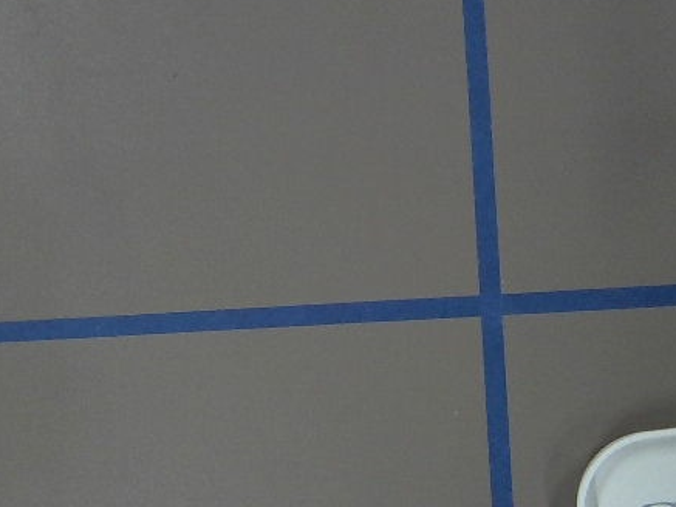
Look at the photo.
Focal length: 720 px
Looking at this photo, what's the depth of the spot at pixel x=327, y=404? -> 33.7 cm
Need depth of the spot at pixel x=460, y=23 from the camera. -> 34.0 cm
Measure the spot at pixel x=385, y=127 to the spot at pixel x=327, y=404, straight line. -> 13.3 cm
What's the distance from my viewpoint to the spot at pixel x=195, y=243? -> 34.8 cm
